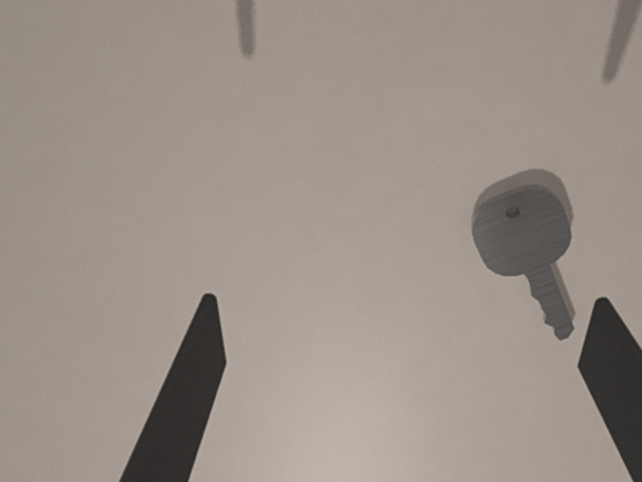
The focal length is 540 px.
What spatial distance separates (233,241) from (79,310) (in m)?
0.06

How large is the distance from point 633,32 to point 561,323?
8.9 cm

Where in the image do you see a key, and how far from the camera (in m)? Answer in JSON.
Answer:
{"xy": [527, 245], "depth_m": 0.158}

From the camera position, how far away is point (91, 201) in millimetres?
170

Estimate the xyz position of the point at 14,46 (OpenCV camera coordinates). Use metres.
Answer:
(-0.079, -0.050, 0.150)

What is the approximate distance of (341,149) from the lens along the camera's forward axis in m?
0.15

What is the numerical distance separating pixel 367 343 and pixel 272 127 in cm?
8.1

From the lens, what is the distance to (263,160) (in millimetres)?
158

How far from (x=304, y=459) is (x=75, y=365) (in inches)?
3.68

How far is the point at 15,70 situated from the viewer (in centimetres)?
15.3

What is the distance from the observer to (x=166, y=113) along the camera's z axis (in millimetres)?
154

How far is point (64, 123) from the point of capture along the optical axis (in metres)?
0.16

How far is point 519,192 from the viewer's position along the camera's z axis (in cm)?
15.0

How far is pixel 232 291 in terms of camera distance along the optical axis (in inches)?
7.16

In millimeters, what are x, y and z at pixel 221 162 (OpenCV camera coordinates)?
(-28, -22, 159)
